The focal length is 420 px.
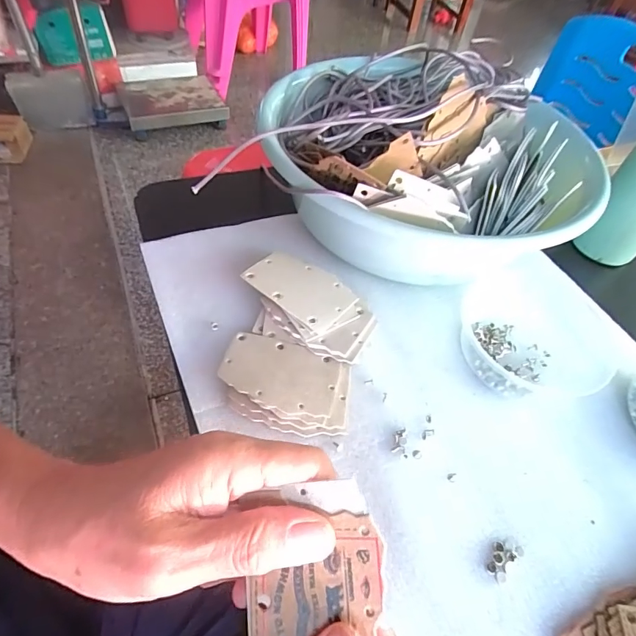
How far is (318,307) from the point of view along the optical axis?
0.335 meters

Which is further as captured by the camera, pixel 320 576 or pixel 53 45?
pixel 53 45

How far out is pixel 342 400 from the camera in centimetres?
30.6

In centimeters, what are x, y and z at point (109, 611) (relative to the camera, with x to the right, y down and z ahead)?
(-17.9, 25.1, 36.3)

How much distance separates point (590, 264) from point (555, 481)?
279 mm

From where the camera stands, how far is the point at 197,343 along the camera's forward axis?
1.079 feet

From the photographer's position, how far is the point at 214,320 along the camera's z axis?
340mm

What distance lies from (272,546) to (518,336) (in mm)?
285

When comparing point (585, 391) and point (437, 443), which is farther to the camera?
point (585, 391)

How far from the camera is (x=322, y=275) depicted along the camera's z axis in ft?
1.175

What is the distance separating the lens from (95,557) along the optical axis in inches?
6.06

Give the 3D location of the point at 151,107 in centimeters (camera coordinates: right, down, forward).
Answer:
(-71.0, -89.9, 181.3)

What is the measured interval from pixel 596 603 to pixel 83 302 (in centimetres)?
134.7

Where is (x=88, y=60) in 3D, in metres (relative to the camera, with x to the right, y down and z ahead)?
(-0.979, -1.098, 1.811)

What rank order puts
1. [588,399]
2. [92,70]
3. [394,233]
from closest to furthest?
[394,233] < [588,399] < [92,70]

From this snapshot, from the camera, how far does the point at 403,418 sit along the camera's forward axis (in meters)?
0.307

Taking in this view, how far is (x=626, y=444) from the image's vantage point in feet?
1.029

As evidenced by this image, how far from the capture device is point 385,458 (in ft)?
0.944

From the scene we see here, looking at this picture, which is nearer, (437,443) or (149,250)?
(437,443)

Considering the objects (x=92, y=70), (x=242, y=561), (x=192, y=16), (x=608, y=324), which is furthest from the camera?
(x=192, y=16)

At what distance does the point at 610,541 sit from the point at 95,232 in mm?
1564

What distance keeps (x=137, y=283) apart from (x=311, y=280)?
1131 millimetres

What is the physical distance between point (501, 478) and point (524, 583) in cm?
6.1
